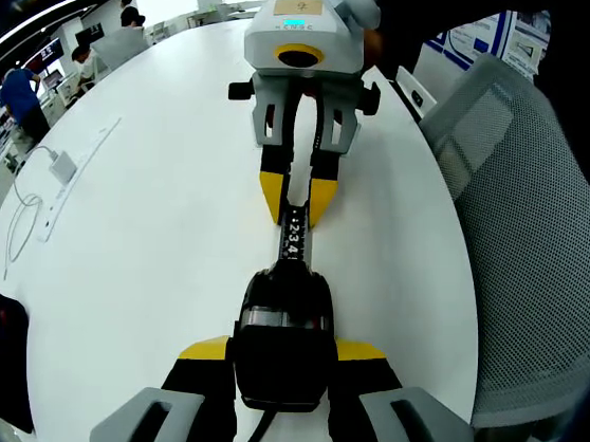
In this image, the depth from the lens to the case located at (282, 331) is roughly 0.080 metres.
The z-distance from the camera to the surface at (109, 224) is 0.206 metres.
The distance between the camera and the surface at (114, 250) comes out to 0.189 metres.
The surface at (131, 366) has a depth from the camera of 0.130 metres.
